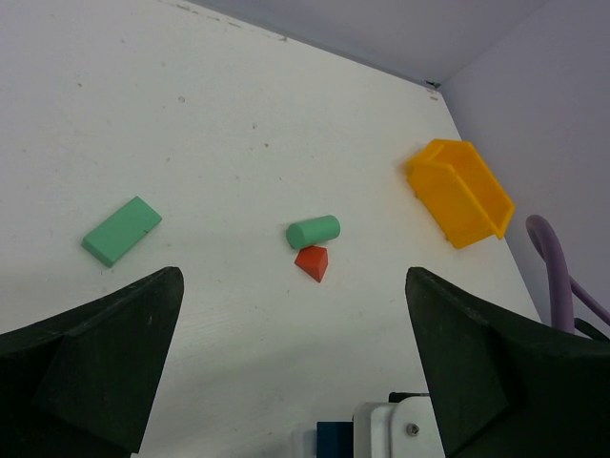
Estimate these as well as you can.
With image x growing to the right, if the target is the mint green cylinder @ <308, 233> and the gripper is at the mint green block @ <134, 219>, is the error (target x minus gripper x) negative or positive? positive
The mint green block @ <134, 219> would fall on which page of a book spread, right or left, if the image is printed as-is? left
